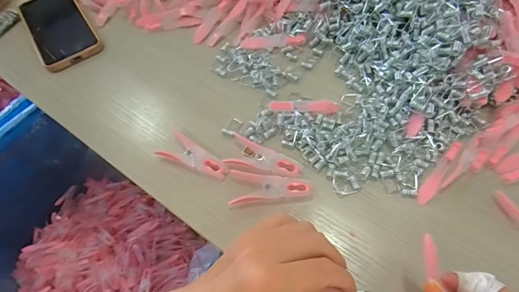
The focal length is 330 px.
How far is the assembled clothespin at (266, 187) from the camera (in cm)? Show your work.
Edge pixels: (234, 179), (308, 181)
Actual size ~ 7.2 cm
Size in the image = sqrt((308 - 234)**2 + (181 - 179)**2) = 74 px
Depth = focal length * actual size / size in the image = 330 * 7.2 / 74 = 32.1 cm
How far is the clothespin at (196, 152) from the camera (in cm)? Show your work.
Edge pixels: (173, 132), (228, 170)
Actual size ~ 6.9 cm
Size in the image = sqrt((228 - 173)**2 + (170 - 132)**2) = 67 px
Depth = focal length * actual size / size in the image = 330 * 6.9 / 67 = 34.0 cm
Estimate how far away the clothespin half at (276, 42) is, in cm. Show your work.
Edge pixels: (240, 44), (306, 38)
Actual size ~ 8.3 cm
Size in the image = sqrt((306 - 240)**2 + (44 - 38)**2) = 66 px
Depth = focal length * actual size / size in the image = 330 * 8.3 / 66 = 41.5 cm
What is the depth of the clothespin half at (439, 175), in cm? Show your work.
Edge pixels: (460, 141), (418, 203)
Actual size ~ 7.2 cm
Size in the image = sqrt((460 - 418)**2 + (203 - 141)**2) = 75 px
Depth = focal length * actual size / size in the image = 330 * 7.2 / 75 = 31.7 cm
